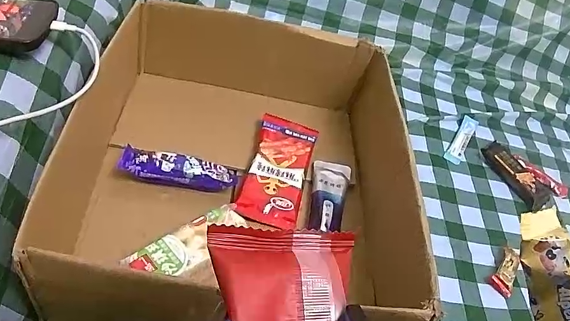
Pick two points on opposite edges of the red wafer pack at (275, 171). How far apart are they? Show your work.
Actual span: about 5.5 cm
Edges: (252, 164), (303, 180)
Span in the image = sqrt((303 - 252)^2 + (180 - 164)^2) = 53 px
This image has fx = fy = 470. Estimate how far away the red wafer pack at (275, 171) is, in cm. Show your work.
Depth = focal length * actual span / span in the image = 470 * 5.5 / 53 = 48.8 cm
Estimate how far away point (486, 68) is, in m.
0.772
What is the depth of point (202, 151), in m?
0.485
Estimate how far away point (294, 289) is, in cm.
14.7
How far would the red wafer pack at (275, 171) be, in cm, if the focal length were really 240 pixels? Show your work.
Depth = focal length * actual span / span in the image = 240 * 5.5 / 53 = 24.9 cm
